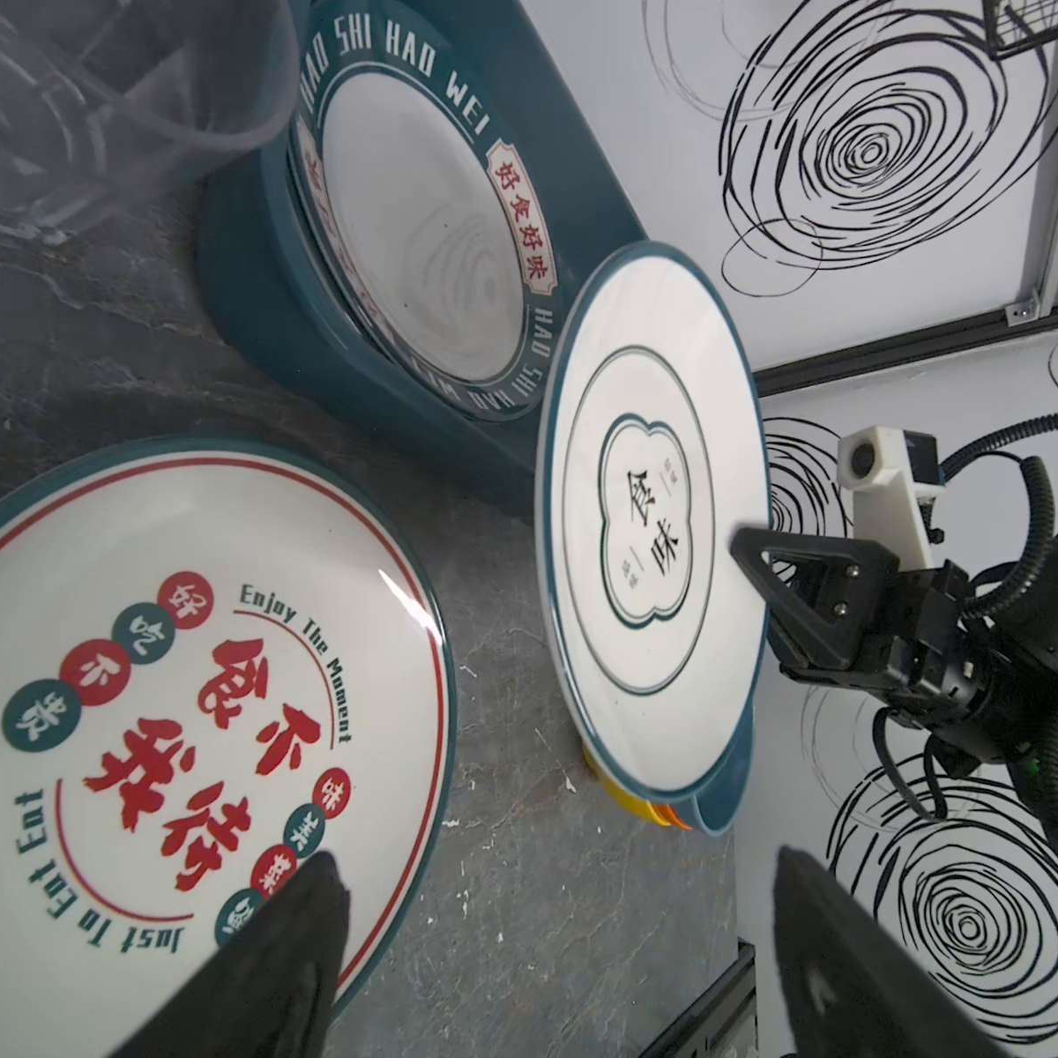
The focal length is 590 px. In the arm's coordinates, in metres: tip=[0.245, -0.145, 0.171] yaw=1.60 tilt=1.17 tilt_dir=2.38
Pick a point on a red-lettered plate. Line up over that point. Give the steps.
Red-lettered plate: at (134, 724)
Going straight down, the gripper lands at: (89, 797)
Error right in the image ≈ 0.009 m
Error up in the image ≈ 0.019 m
Image right, in the arm's axes = (cos(yaw), sin(yaw)) = (cos(1.60), sin(1.60)) = (-0.029, 1.000)
Image up, in the arm's axes = (-sin(yaw), cos(yaw)) = (-1.000, -0.029)
Move = error right · image right + error up · image up = 0.009 · (-0.029, 1.000) + 0.019 · (-1.000, -0.029) = (-0.019, 0.008) m
New position = tip + move = (0.245, -0.145) + (-0.019, 0.008) = (0.226, -0.137) m
Distance to move = √((-0.019)² + 0.008²) = 0.021 m
Lined up before moving (within 0.02 m)? 0.021 ≥ 0.02, so no
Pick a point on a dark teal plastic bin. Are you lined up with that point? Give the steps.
Dark teal plastic bin: at (253, 265)
Going straight down, the gripper lands at: (89, 797)
Error right in the image ≈ 0.004 m
Error up in the image ≈ 0.154 m
Image right, in the arm's axes = (cos(yaw), sin(yaw)) = (cos(1.60), sin(1.60)) = (-0.029, 1.000)
Image up, in the arm's axes = (-sin(yaw), cos(yaw)) = (-1.000, -0.029)
Move = error right · image right + error up · image up = 0.004 · (-0.029, 1.000) + 0.154 · (-1.000, -0.029) = (-0.154, 0.000) m
New position = tip + move = (0.245, -0.145) + (-0.154, 0.000) = (0.091, -0.145) m
Distance to move = √((-0.154)² + 0.000²) = 0.154 m
Lined up (within 0.02 m)? 0.154 ≥ 0.02, so no
